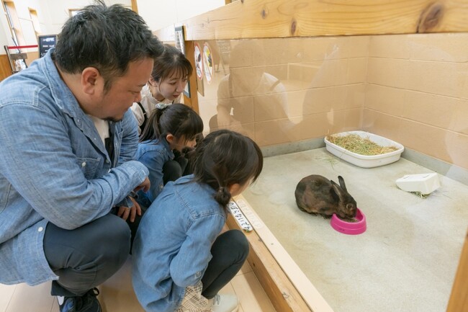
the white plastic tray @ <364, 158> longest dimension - 1.4 feet.
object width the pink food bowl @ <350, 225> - 0.5 feet.
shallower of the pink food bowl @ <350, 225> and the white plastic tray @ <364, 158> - The pink food bowl.
